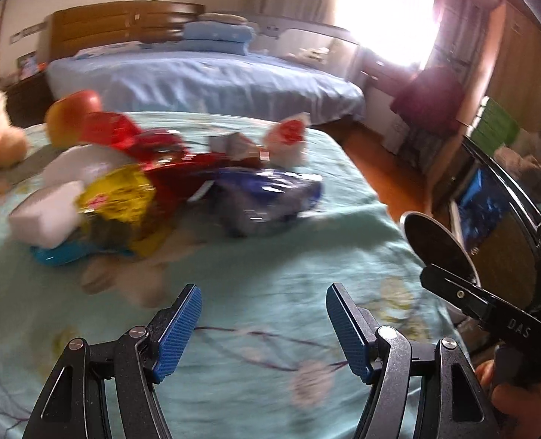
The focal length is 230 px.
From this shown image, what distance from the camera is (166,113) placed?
0.345 metres

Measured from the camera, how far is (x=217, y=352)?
4.69 inches

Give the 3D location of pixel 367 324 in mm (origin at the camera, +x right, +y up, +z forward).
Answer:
(39, -42, 80)

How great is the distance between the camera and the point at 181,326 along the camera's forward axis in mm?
86

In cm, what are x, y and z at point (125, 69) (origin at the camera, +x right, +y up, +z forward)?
(-32.9, 35.4, 37.1)

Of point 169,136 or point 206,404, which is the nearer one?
point 206,404

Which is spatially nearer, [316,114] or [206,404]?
[206,404]

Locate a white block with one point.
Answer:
[45, 214]

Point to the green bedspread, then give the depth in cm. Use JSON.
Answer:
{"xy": [273, 266], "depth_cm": 17.6}

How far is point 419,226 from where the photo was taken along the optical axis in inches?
14.17

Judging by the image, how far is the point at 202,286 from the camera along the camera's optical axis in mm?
149

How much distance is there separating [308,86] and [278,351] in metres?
1.009

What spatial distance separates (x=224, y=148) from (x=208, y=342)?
0.524 ft

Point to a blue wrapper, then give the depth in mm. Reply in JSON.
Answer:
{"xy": [269, 199], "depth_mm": 168}

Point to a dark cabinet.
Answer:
[505, 221]

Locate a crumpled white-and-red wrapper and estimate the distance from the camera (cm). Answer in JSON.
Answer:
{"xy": [288, 139], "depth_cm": 26.7}

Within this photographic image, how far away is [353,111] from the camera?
1.449 meters

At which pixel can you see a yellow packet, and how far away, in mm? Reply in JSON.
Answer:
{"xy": [120, 203], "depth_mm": 125}

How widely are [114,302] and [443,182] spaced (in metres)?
1.669

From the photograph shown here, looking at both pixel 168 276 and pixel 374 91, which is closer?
pixel 168 276

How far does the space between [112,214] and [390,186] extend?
1725 millimetres

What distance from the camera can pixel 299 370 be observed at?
122mm

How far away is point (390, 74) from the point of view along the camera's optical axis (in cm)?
190.2
